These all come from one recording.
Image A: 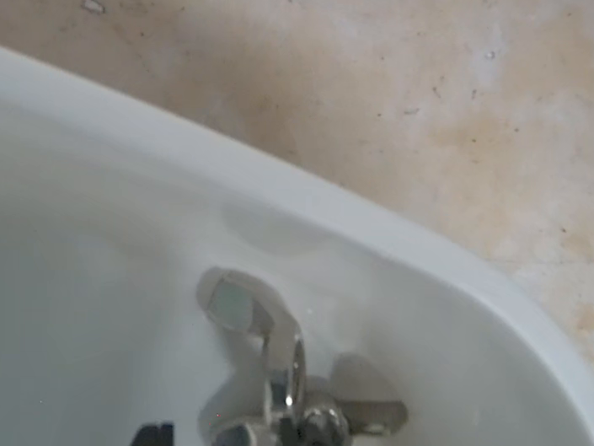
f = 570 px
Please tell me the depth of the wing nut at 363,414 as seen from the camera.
5.4 in
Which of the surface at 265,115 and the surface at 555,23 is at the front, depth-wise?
The surface at 265,115
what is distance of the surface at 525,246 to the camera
6.4 in
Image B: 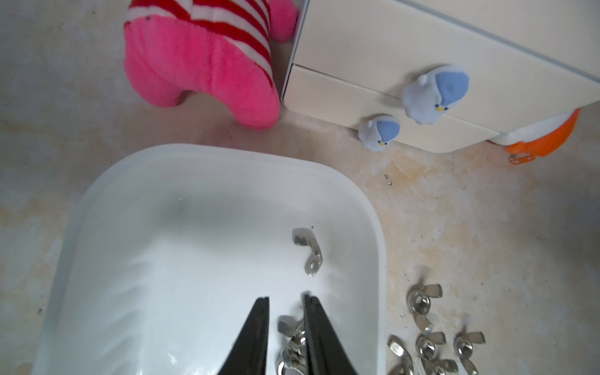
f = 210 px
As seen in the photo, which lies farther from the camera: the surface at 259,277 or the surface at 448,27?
The surface at 259,277
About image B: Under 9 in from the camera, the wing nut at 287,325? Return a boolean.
True
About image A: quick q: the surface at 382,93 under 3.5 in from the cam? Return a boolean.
False
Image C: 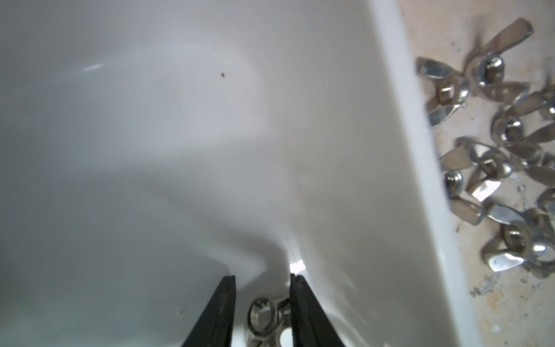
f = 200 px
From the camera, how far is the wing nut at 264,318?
3.6 in
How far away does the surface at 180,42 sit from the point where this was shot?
3.3 in
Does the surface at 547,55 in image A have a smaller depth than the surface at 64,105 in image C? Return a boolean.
False
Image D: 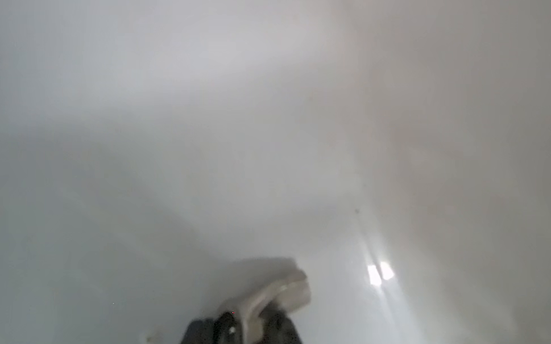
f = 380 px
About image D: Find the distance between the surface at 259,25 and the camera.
3.1 in
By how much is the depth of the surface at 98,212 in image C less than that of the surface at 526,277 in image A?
3.2 in
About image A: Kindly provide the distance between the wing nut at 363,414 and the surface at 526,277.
2.3 in
